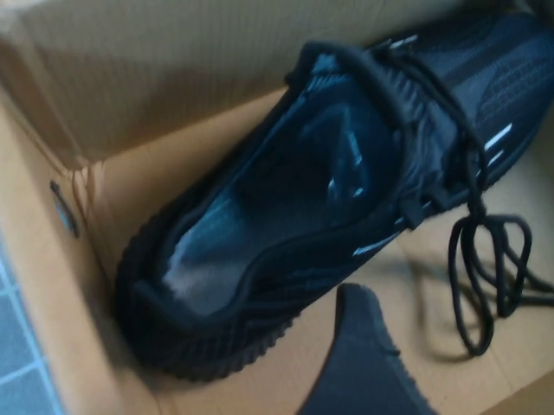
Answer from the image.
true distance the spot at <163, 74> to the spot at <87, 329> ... 12.7 cm
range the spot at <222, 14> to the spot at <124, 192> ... 11.6 cm
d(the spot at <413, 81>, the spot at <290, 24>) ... 6.4 cm
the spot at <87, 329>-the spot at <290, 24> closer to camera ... The spot at <87, 329>
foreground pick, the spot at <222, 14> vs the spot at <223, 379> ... The spot at <222, 14>
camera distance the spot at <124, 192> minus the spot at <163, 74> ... 4.9 cm
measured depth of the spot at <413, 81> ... 22.0 cm
